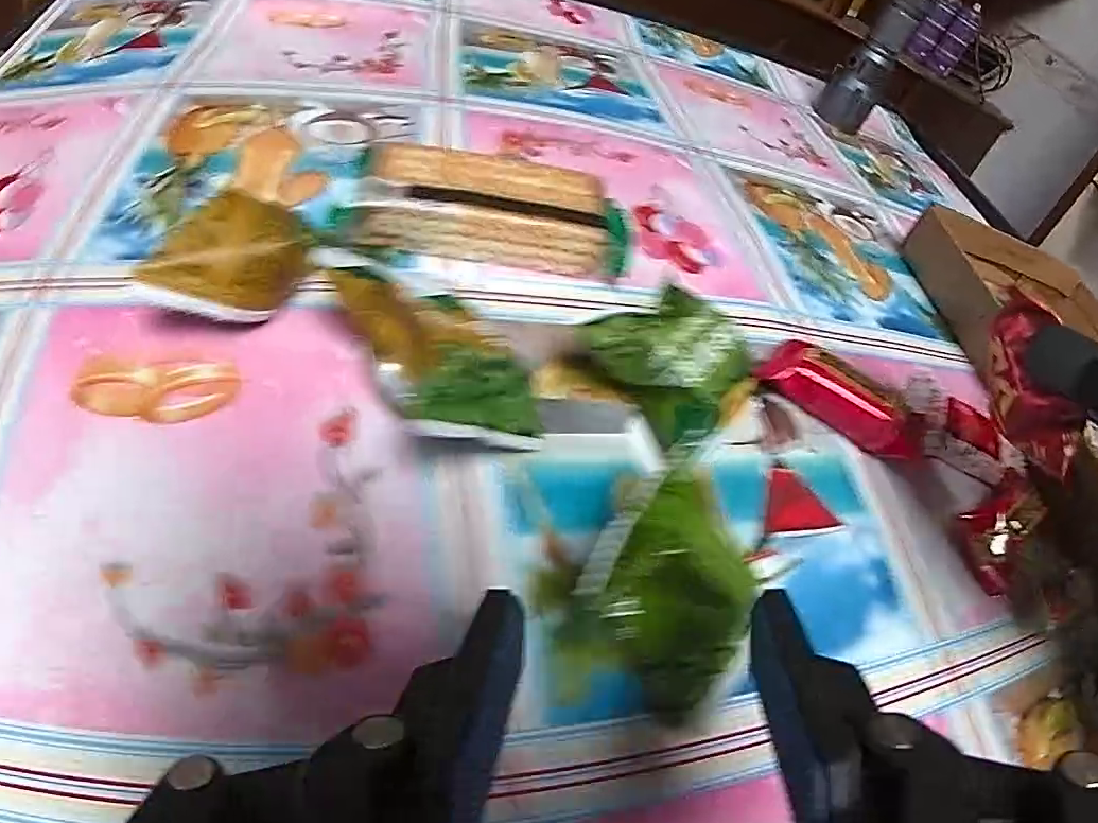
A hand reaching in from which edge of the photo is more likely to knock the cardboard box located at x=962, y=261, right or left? right
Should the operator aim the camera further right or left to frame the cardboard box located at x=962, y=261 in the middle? right
